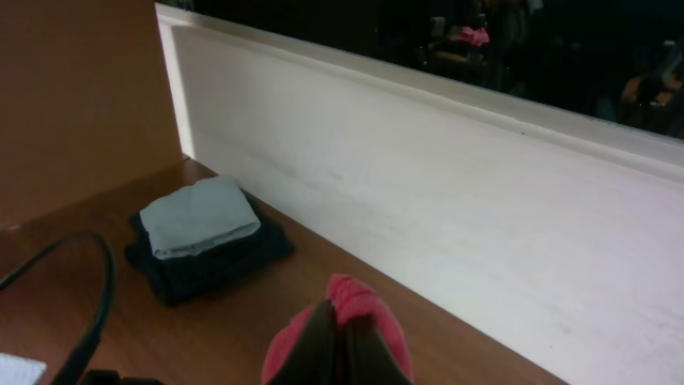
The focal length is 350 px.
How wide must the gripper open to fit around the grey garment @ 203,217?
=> approx. 193 mm
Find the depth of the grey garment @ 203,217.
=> approx. 695 mm
